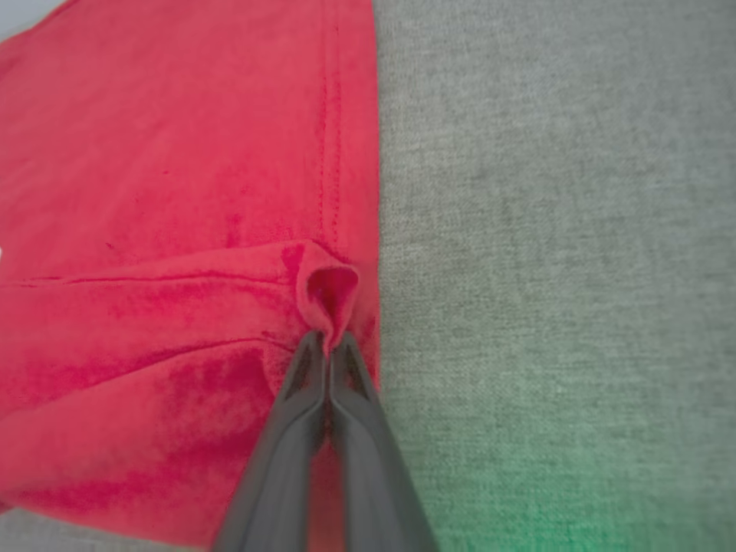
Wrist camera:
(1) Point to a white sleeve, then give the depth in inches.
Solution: No white sleeve in view, so I can't say.
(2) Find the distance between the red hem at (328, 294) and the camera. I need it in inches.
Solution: 3.9 inches
